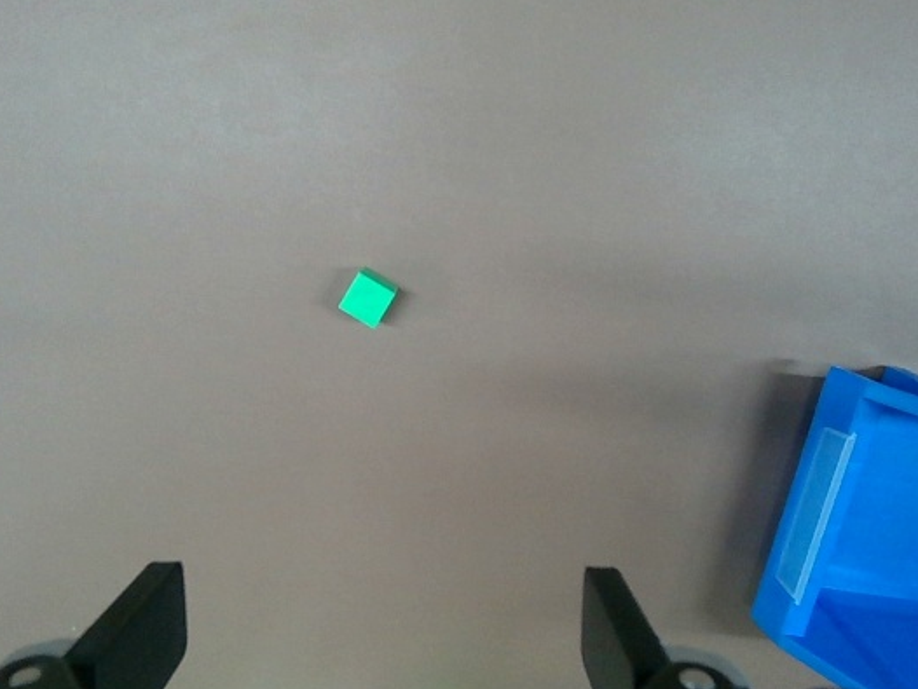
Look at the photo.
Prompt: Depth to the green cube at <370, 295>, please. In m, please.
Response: 0.558 meters

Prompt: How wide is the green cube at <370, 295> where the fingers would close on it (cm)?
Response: 3.6 centimeters

